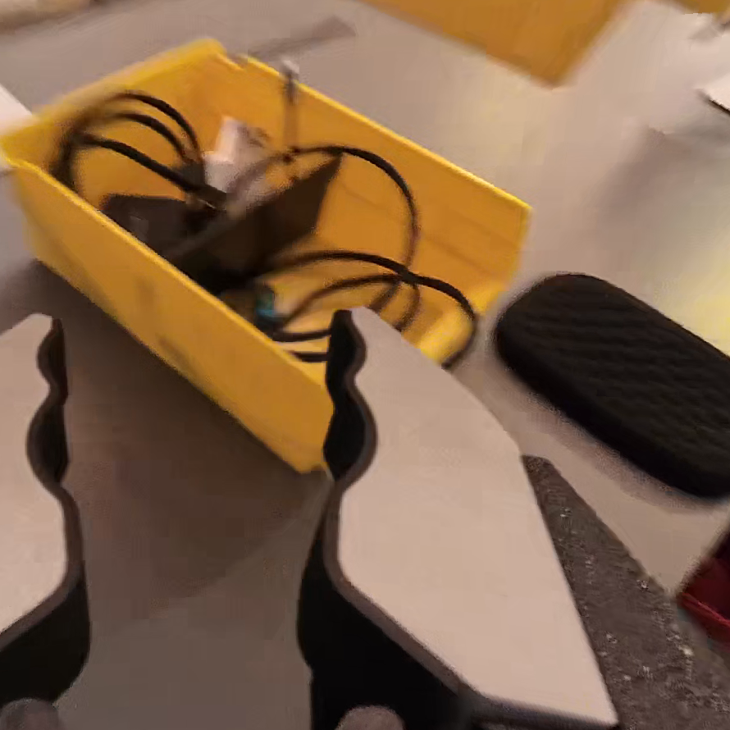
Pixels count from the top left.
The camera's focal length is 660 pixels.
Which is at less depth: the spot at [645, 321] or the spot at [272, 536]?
the spot at [272, 536]

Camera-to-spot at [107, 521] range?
about 35.1cm

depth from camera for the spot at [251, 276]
about 48.6cm

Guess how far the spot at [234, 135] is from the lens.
about 49.3cm

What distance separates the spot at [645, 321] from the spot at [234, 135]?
about 33.3cm

